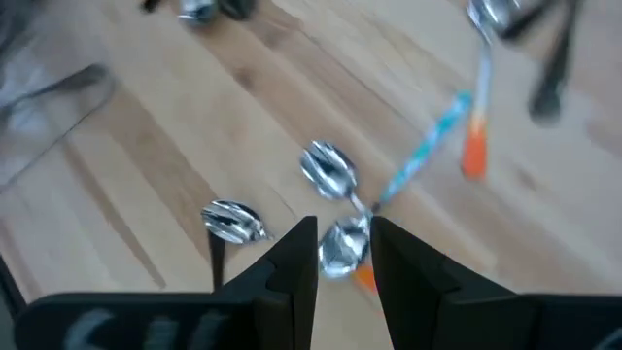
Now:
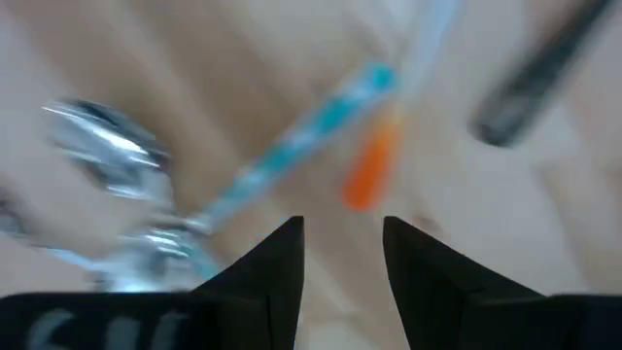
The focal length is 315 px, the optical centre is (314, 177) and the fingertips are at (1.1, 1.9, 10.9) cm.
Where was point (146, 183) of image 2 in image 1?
[345, 185]
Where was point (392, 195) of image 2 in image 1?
[495, 166]
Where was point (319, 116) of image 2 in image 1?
[436, 127]
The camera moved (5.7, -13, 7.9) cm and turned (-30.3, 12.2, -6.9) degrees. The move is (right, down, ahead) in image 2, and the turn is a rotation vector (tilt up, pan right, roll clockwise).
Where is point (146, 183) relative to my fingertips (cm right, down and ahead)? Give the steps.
Match in image 1: (345, 185)
Lens distortion: small
Without the rotation = (345, 185) rotated by (30.3, -12.2, 6.9) degrees = (286, 3)
Shift in y = 3 - 183 = -180 px
Pixels from centre = 3 - 177 = -174 px
Depth = (focal length * move down - pixels from centre * move ahead) / shift = (315 * (-13) - (-174) * 7.9) / (-180) = (-4095 - (-1374.6)) / (-180) = -2720.4 / (-180) = 15.1 cm
Right of the camera = (x - centre x) * depth / focal length = (146 - 314) * 15.1 / 315 = -8.1 cm
Down from the camera = (y - centre y) * depth / focal length = (183 - 177) * 15.1 / 315 = 0.3 cm
Offset = (right, down, depth) - fingertips = (-8.1, 0.3, 15.1) - (1.1, 1.9, 10.9) = (-9.2, -1.6, 4.2) cm
Between the fingers? no
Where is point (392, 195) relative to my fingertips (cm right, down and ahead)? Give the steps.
Match in image 1: (495, 166)
Lens distortion: small
Without the rotation = (495, 166) rotated by (30.3, -12.2, 6.9) degrees = (443, 10)
Shift in y = 10 - 195 = -185 px
Pixels from centre = 10 - 177 = -167 px
Depth = (focal length * move down - pixels from centre * move ahead) / shift = (315 * (-13) - (-167) * 7.9) / (-185) = (-4095 - (-1319.3)) / (-185) = -2775.7 / (-185) = 15.0 cm
Right of the camera = (x - centre x) * depth / focal length = (392 - 314) * 15.0 / 315 = 3.7 cm
Down from the camera = (y - centre y) * depth / focal length = (195 - 177) * 15.0 / 315 = 0.9 cm
Offset = (right, down, depth) - fingertips = (3.7, 0.9, 15.0) - (1.1, 1.9, 10.9) = (2.6, -1.0, 4.1) cm
Between the fingers? no
